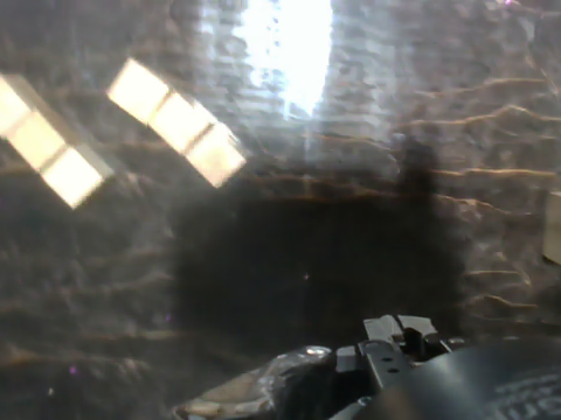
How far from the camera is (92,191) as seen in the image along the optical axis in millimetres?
382

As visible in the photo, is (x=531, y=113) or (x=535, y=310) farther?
(x=535, y=310)

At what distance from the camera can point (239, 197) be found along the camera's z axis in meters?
0.401

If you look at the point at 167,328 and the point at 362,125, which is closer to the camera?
the point at 362,125

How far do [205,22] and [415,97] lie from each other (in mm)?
160

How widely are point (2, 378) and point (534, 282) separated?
1.401ft

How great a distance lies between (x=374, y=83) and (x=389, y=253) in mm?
130

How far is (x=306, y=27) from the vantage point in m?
0.378

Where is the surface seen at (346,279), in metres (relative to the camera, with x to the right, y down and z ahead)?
(0.052, 0.055, 0.413)

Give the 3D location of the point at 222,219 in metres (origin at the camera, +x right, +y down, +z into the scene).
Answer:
(-0.044, 0.008, 0.404)

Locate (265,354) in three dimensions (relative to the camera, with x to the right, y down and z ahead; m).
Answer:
(-0.012, 0.116, 0.425)

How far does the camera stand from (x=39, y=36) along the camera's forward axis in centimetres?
38.1

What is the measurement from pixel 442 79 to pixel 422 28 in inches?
1.55

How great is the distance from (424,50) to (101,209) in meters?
0.266

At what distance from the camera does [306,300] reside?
41.6cm

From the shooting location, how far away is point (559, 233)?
0.382m

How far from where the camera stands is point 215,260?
41.0 cm

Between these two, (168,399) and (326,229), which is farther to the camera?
(168,399)

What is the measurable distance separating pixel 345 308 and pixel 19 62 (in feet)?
0.984

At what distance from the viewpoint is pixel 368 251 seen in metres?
0.409

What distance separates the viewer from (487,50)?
1.247 feet
